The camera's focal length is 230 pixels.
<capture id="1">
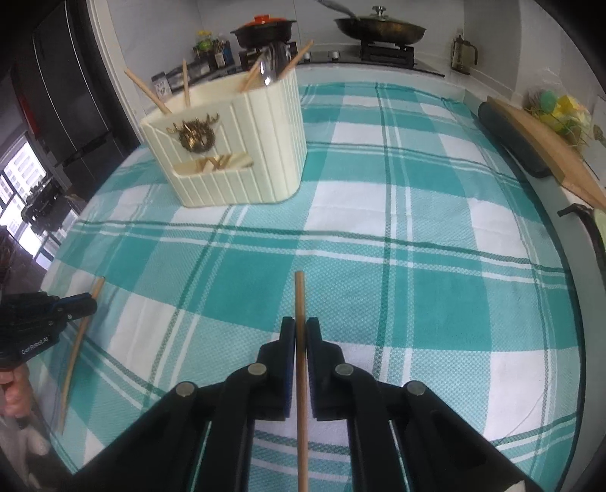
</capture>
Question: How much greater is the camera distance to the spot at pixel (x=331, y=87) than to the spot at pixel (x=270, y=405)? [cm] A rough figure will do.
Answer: 39 cm, approximately.

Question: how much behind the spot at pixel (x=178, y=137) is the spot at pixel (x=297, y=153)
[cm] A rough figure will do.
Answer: Depth difference is 5 cm.

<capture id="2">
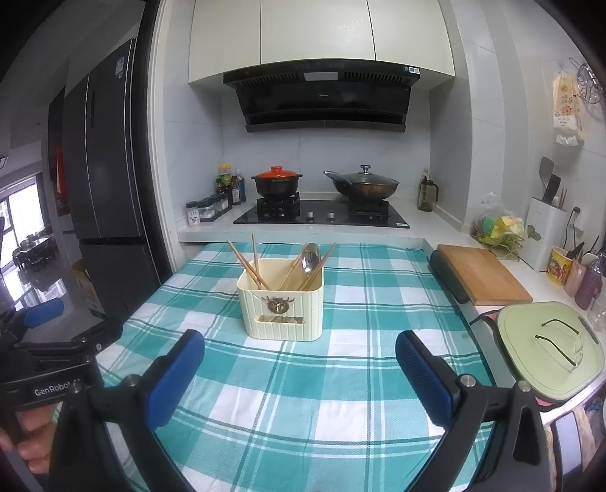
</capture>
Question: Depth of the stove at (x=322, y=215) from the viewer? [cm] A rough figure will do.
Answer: It's roughly 102 cm from the lens.

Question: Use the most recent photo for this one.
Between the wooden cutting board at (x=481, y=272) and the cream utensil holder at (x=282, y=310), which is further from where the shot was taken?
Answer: The wooden cutting board, by depth.

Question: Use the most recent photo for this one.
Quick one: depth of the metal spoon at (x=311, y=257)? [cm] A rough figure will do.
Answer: 48 cm from the camera.

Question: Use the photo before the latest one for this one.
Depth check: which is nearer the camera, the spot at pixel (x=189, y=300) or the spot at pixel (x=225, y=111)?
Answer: The spot at pixel (x=225, y=111) sits closer.

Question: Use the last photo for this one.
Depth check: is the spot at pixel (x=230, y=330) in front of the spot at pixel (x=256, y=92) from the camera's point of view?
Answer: yes

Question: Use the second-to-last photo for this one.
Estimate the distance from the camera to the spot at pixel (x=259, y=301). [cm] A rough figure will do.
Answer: Looks like 18 cm.

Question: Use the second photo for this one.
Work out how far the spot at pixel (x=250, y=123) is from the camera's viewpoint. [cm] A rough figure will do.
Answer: Somewhere near 110 cm.

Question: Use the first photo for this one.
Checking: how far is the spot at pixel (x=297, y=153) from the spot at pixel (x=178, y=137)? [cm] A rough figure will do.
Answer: My estimate is 12 cm.

